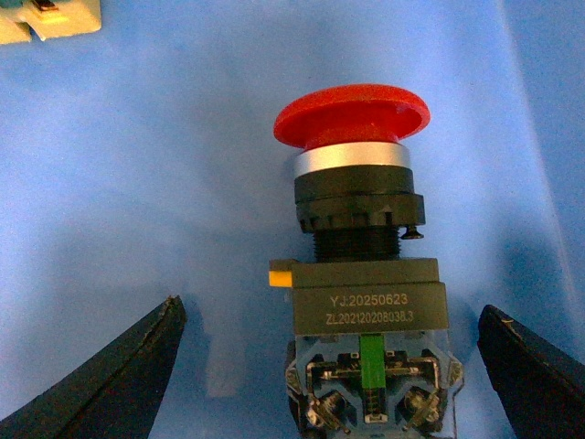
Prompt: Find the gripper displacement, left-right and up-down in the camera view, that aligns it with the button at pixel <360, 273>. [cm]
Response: You'd go 1 cm to the right and 2 cm up.

